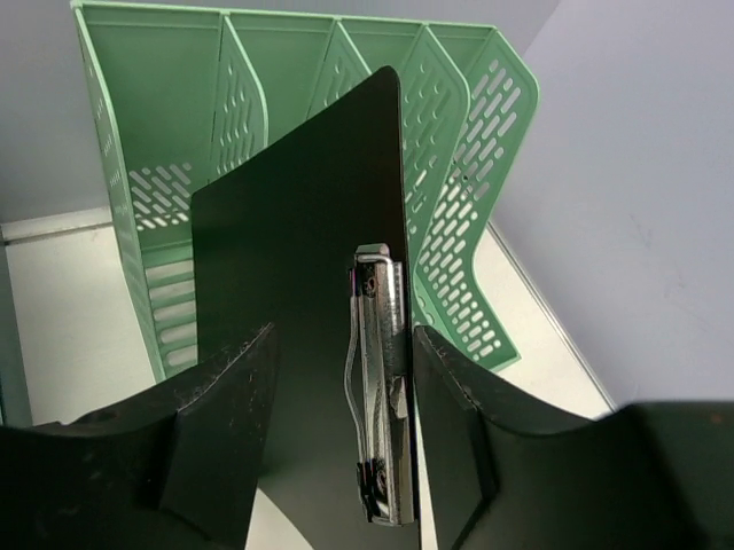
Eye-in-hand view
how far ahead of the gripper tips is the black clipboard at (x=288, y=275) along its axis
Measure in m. 0.056 meters.
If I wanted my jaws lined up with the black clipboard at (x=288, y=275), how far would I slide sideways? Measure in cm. Left 3.0 centimeters.
